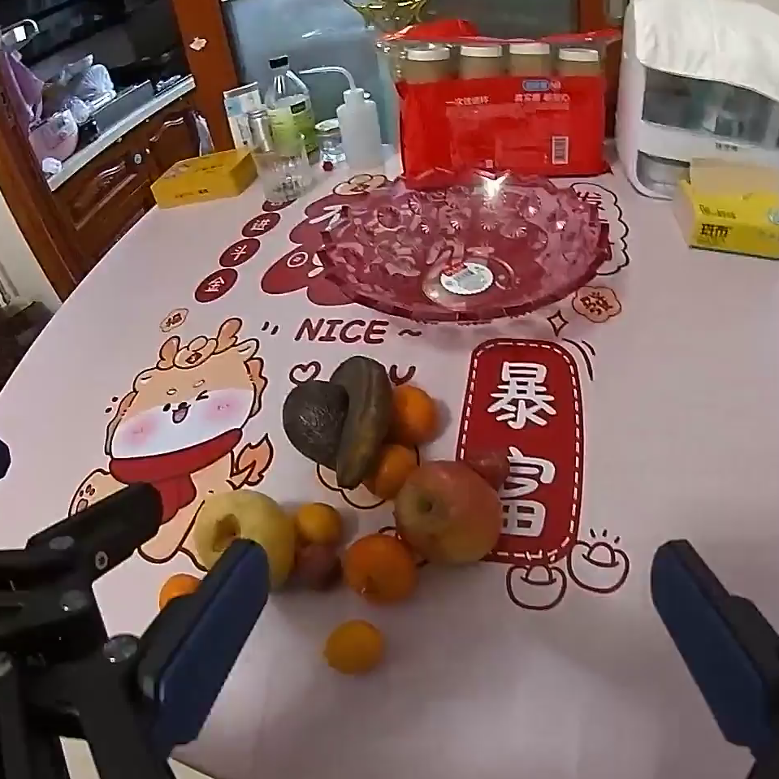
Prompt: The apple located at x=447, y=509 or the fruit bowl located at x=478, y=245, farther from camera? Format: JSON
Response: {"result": "fruit bowl"}

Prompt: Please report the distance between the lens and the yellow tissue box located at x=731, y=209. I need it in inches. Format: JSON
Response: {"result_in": 19.5}

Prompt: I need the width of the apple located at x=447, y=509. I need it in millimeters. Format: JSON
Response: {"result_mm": 66}

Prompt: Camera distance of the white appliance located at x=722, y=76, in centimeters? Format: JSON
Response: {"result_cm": 42.2}

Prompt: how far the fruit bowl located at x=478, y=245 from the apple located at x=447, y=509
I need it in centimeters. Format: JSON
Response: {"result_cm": 35.0}

